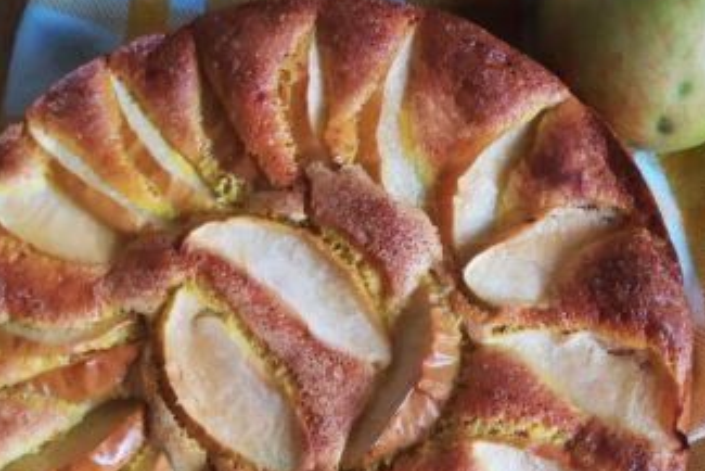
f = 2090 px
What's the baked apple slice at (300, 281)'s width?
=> 0.022 meters.
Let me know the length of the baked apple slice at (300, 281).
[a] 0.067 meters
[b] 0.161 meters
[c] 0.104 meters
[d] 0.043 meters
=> [a]
